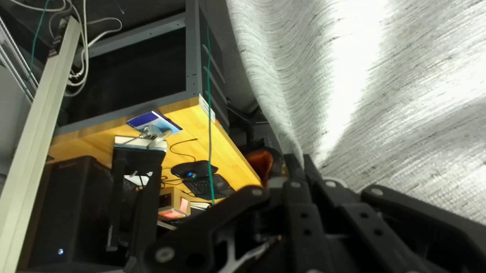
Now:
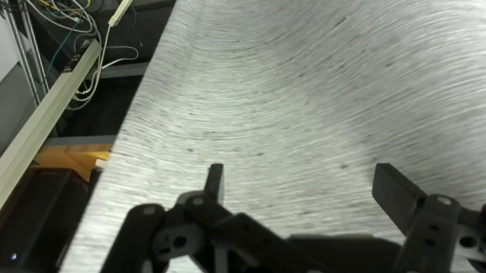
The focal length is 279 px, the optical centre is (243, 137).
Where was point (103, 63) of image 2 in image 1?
[88, 40]
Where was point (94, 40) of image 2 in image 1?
[70, 17]
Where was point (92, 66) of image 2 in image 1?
[77, 46]
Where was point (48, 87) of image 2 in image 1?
[37, 80]
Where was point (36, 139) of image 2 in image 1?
[44, 132]
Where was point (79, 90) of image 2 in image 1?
[72, 74]
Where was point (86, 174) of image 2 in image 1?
[106, 158]
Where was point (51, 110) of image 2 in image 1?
[49, 99]
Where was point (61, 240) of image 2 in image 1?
[100, 226]
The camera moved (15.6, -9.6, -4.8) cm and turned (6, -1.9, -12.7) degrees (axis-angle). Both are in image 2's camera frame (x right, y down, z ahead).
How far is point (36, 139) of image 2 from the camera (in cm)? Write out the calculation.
Same point in image 1: (44, 132)
Lens distortion: small
Corrected for the turn = (44, 132) rotated by (-6, 1.9, 12.7) degrees = (61, 119)
Parallax in x = 61 − 36 = 25 px
Pixels from centre = 61 − 243 = -182 px
Depth = (focal length × move right − pixels from centre × move ahead) ÷ parallax = (279 × 15.6 − (-182) × (-4.8)) ÷ 25 = (4352.4 − 873.6) ÷ 25 = 3478.8 ÷ 25 = 139.2 cm
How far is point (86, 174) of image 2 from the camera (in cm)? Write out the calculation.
Same point in image 1: (106, 158)
Lens distortion: small
Corrected for the turn = (106, 158) rotated by (-6, 1.9, 12.7) degrees = (112, 157)
Parallax in x = 112 − 86 = 26 px
Pixels from centre = 112 − 243 = -131 px
Depth = (focal length × move right − pixels from centre × move ahead) ÷ parallax = (279 × 15.6 − (-131) × (-4.8)) ÷ 26 = (4352.4 − 628.8) ÷ 26 = 3723.6 ÷ 26 = 143.2 cm
